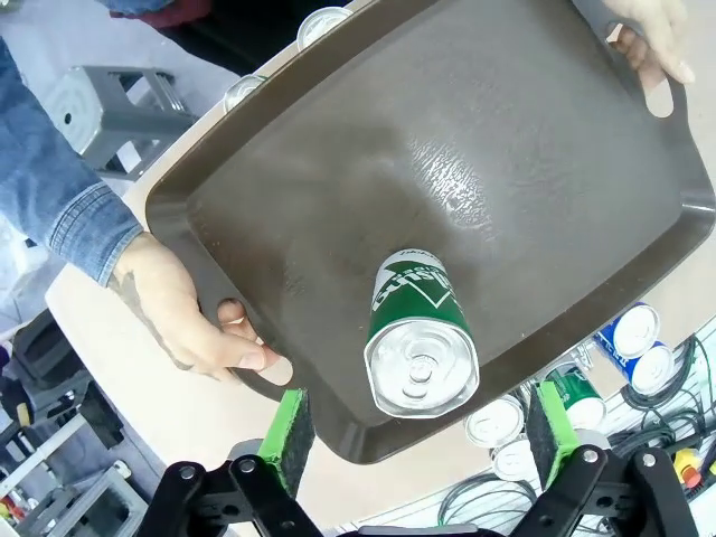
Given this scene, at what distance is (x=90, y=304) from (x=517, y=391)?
0.587m

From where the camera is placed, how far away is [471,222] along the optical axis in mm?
290

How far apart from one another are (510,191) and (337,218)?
0.130m

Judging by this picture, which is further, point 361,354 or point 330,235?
point 361,354

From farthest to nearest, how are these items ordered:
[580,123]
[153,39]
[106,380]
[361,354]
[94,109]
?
1. [153,39]
2. [94,109]
3. [106,380]
4. [361,354]
5. [580,123]

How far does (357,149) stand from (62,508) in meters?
2.518

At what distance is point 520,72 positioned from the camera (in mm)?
255

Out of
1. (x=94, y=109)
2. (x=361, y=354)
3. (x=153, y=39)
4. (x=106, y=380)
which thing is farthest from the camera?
(x=153, y=39)

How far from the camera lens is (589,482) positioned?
76 mm

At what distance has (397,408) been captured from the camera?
0.606 feet

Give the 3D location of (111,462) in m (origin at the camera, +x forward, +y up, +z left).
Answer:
(1.828, -1.071, 1.390)

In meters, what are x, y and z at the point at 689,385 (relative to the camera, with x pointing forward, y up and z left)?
(0.588, -0.222, -0.660)

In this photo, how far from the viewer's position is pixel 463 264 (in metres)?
0.298

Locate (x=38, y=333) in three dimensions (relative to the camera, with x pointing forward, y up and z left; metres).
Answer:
(1.287, -0.248, 1.302)

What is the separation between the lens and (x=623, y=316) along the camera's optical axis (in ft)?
0.969

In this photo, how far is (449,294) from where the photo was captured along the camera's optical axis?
0.213 metres

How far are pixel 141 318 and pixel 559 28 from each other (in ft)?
1.211

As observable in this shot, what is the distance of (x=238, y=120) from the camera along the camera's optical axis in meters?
0.265

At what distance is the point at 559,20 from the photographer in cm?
23.8

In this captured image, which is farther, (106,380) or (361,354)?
(106,380)

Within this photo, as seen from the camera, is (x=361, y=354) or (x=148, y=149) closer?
(x=361, y=354)

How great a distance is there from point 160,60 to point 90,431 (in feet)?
6.290

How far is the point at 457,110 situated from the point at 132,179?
4.547 ft
